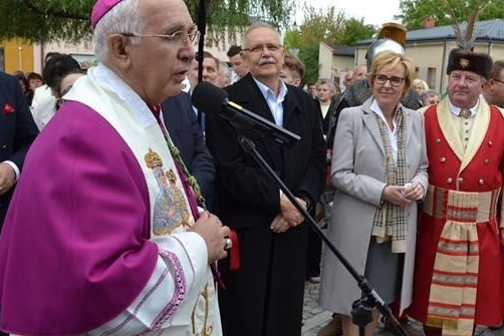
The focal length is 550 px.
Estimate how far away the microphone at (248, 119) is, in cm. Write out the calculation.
Opposite edges: (196, 86), (290, 143)
Physical size parallel to the image plane ≈ 38.9 cm
Size in the image = √((290 - 196)² + (143 - 86)²) = 110 px
Distance from the camera = focal length × physical size / size in the image = 550 × 38.9 / 110 = 194.5 cm
